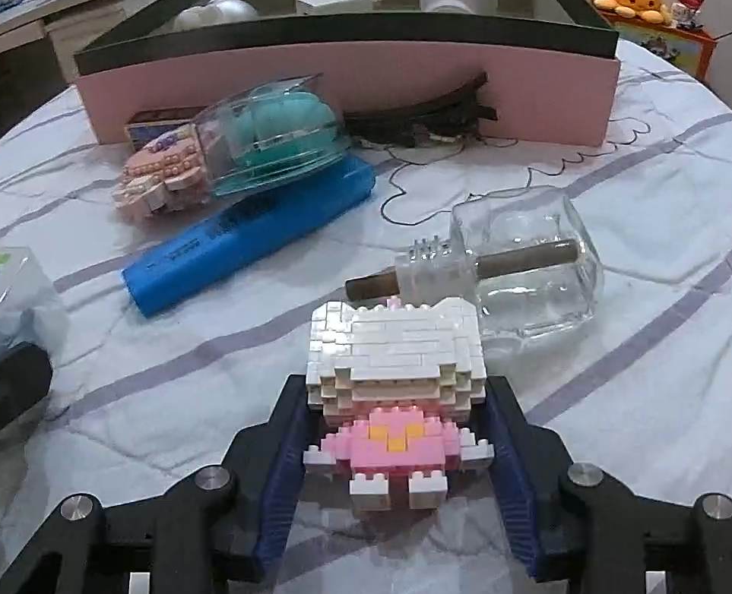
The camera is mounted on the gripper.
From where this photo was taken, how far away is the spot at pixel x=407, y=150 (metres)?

0.201

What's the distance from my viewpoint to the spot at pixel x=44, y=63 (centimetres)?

165.8

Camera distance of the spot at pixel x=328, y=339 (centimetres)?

11.0

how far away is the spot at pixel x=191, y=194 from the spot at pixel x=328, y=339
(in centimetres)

10.2

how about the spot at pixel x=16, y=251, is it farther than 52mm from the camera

Yes

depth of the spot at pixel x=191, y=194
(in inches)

6.9

